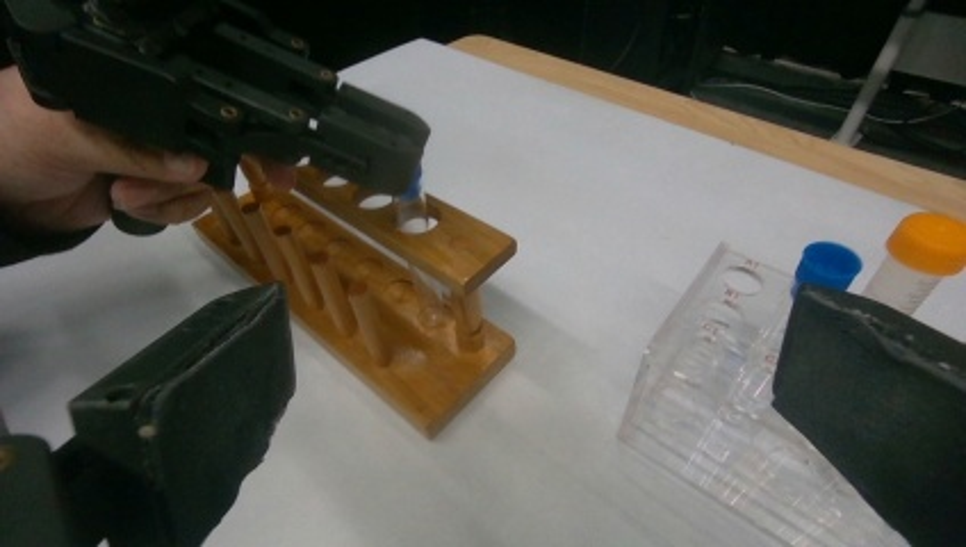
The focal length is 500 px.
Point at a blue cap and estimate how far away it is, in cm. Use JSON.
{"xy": [830, 265], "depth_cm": 15.6}
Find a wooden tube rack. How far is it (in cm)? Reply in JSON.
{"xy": [420, 347], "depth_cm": 26.4}
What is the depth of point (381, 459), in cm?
23.7
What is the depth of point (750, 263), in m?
0.224
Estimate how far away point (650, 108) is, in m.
0.513
